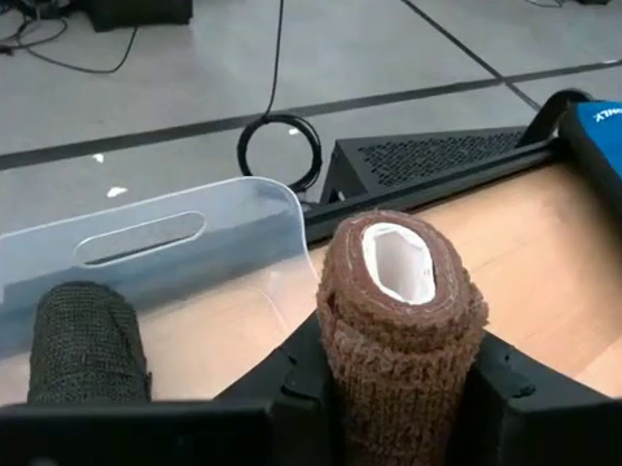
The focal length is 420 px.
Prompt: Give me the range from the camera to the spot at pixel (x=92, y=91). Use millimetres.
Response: Looks like 1761 mm.

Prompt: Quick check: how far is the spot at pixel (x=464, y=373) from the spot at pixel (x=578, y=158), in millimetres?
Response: About 407 mm apart.

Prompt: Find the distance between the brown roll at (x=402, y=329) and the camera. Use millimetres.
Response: Somewhere near 64 mm.

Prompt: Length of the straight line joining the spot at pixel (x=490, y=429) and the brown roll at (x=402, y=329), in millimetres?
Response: 20 mm or so.

